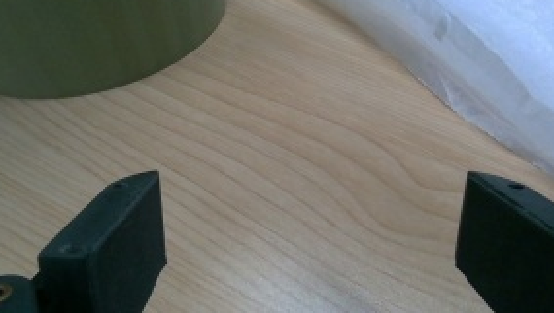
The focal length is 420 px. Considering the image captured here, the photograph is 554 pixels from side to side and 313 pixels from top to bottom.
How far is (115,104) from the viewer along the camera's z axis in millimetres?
207

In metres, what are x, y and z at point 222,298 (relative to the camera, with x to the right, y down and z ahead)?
(-0.018, 0.046, 0.136)

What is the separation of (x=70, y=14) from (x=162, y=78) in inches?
2.02

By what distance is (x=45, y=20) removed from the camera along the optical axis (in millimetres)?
181

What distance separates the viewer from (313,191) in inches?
6.45

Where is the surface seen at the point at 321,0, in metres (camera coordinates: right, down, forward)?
(0.027, -0.094, 0.260)

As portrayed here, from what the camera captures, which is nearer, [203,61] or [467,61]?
[467,61]

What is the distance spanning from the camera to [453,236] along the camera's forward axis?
0.482ft

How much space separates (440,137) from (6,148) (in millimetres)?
192

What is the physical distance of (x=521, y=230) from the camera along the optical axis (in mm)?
78

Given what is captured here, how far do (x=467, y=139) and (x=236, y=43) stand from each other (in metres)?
0.130

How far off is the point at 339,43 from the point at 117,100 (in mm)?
119

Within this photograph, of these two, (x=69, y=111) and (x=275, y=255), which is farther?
(x=69, y=111)

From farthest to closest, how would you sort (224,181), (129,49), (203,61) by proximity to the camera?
(203,61) → (129,49) → (224,181)

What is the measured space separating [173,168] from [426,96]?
0.119 meters

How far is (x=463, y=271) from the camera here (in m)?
0.097

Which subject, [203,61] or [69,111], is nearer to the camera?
[69,111]

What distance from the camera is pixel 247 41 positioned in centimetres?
23.6

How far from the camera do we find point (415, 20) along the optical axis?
20.1cm

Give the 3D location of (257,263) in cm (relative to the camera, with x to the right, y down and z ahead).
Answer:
(-0.7, 3.7, 14.4)

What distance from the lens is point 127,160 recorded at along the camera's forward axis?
0.592ft

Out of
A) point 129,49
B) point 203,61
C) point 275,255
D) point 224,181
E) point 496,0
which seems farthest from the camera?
point 496,0
